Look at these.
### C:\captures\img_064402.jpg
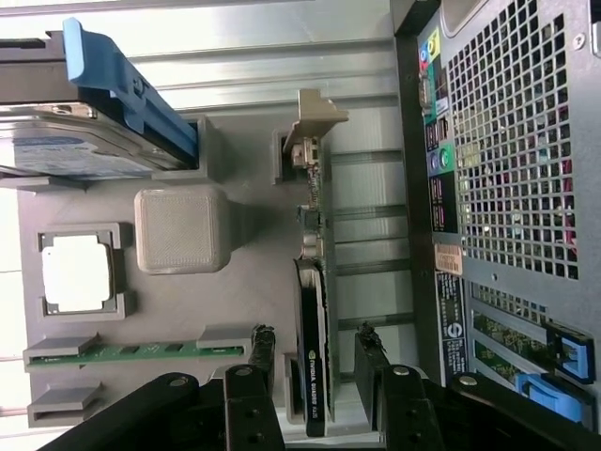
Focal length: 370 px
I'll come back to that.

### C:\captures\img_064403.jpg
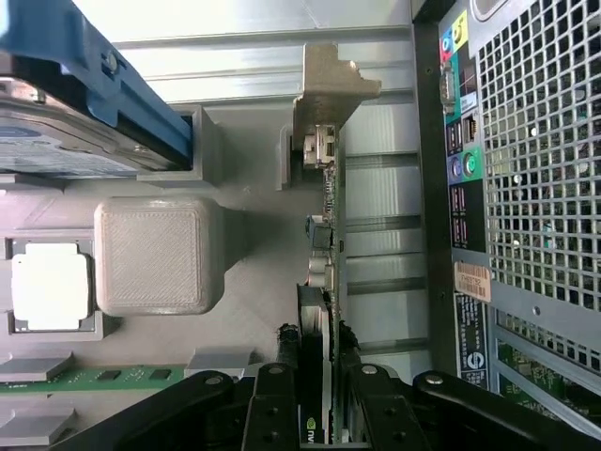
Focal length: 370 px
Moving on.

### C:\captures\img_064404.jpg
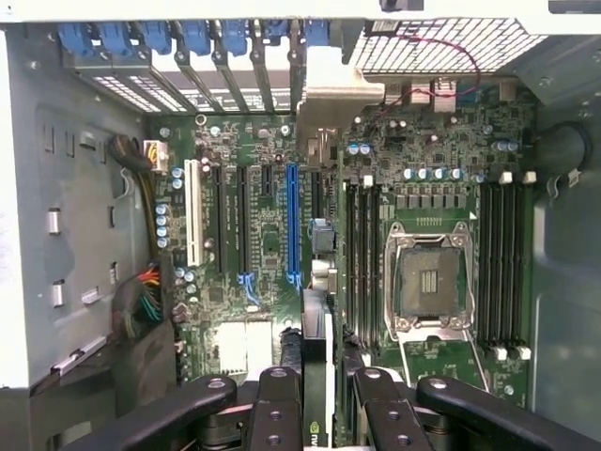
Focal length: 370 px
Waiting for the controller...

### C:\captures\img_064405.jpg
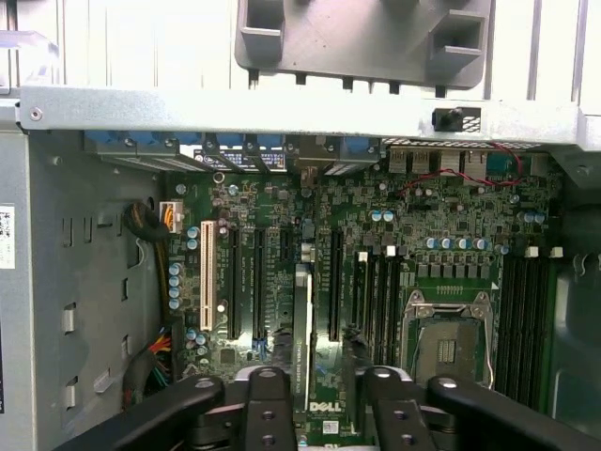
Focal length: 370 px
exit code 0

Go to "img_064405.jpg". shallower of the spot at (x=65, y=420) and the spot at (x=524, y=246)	The spot at (x=65, y=420)
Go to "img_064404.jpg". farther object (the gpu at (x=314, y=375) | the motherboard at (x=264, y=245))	The motherboard
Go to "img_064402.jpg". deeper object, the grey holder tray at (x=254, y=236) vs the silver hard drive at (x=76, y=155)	The grey holder tray
